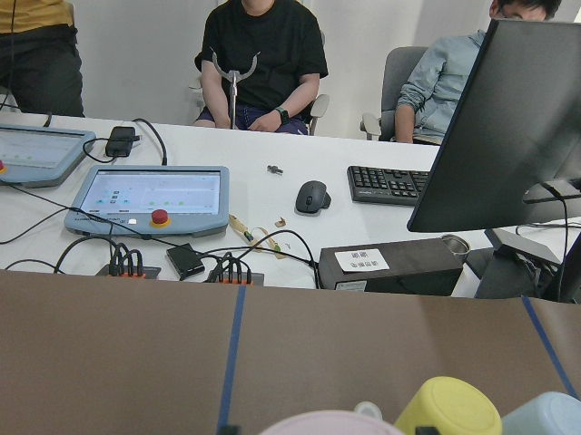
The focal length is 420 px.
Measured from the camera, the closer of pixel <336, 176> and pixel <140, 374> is pixel <140, 374>.
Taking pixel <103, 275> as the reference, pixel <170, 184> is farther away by 21.9 cm.
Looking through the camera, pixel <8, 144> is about 95.2 cm away.
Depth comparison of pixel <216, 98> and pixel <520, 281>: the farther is pixel <216, 98>.
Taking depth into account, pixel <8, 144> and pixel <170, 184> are 40.7 cm apart.
